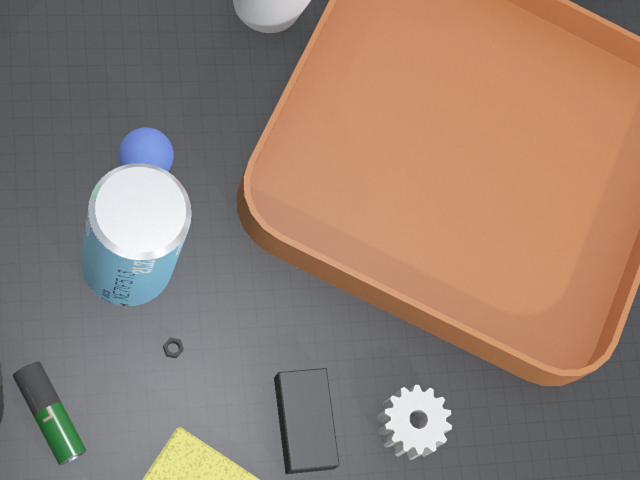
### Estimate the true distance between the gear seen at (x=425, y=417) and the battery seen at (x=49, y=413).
26.5cm

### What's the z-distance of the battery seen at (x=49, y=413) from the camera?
91.2cm

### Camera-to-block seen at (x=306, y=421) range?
94.8cm

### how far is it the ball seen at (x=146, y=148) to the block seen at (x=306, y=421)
22.5cm

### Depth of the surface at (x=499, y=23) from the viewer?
110.1cm

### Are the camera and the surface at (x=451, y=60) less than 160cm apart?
Yes

